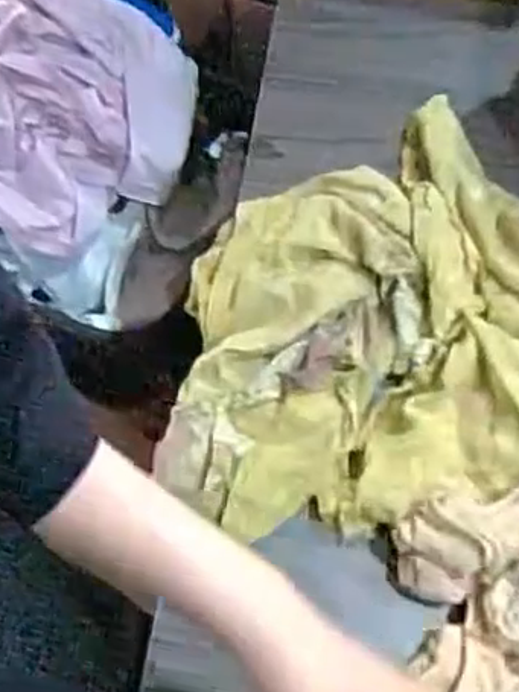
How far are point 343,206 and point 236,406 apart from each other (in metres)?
0.185

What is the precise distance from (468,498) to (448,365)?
3.67 inches

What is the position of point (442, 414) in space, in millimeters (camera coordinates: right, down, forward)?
(124, 46, 652)

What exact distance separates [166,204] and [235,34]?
0.753ft

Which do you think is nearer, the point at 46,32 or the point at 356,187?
the point at 356,187

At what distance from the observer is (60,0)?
3.192ft

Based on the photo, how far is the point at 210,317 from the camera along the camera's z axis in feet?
2.311

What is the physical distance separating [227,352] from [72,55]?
0.460 metres

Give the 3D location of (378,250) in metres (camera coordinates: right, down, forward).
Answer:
(0.087, -0.071, 0.695)

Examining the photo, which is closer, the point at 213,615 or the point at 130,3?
the point at 213,615

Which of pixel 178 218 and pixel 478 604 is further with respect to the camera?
pixel 178 218

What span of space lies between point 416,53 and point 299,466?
405 mm

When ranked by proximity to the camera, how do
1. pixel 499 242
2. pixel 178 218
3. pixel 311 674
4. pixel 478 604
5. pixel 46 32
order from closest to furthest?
pixel 311 674, pixel 478 604, pixel 499 242, pixel 46 32, pixel 178 218

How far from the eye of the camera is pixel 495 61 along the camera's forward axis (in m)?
0.810

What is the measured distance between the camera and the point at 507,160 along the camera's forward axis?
0.787 meters

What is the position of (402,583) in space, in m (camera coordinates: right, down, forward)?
(0.095, 0.158, 0.638)

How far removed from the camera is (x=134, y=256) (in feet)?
3.502

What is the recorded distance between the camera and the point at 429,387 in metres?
0.663

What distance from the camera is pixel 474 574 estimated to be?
615 millimetres

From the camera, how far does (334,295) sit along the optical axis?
701mm

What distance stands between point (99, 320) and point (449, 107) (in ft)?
1.530

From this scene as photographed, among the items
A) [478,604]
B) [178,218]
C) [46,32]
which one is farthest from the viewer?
[178,218]

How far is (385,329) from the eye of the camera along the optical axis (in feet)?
2.270
